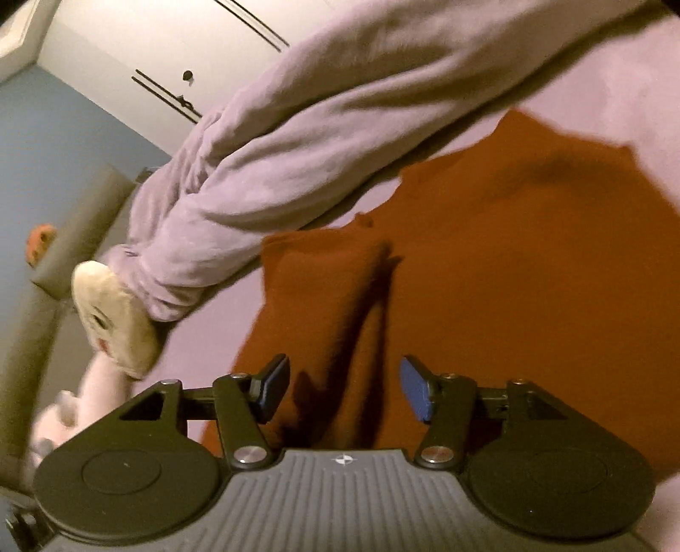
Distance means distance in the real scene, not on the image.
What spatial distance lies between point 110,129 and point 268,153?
236.2cm

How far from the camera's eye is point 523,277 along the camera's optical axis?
0.495ft

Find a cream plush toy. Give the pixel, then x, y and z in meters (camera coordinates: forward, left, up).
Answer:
[115, 314], at (0.509, 0.455, -0.062)

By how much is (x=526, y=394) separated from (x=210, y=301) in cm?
51.2

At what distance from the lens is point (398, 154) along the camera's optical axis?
0.290m

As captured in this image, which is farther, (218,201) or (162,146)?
(162,146)

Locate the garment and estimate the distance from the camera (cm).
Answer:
[510,275], 15.6 cm

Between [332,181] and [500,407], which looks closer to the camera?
[500,407]

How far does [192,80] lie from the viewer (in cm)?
167.3

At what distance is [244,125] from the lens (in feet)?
1.169

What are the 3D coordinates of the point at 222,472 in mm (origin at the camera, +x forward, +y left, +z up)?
(51, 24, -37)

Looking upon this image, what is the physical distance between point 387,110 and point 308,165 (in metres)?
0.102

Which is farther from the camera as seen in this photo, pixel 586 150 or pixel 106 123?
pixel 106 123

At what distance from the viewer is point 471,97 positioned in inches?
9.32

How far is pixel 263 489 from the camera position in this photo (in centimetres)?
4.6

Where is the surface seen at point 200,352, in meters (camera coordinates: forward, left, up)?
(0.445, 0.220, -0.106)

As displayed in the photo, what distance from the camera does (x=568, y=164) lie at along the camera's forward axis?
153 mm

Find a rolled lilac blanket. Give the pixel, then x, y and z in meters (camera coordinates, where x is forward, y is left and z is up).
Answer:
(298,140), at (0.320, 0.050, 0.156)

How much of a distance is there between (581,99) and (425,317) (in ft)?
0.728

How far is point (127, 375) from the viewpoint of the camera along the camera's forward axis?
0.671 metres
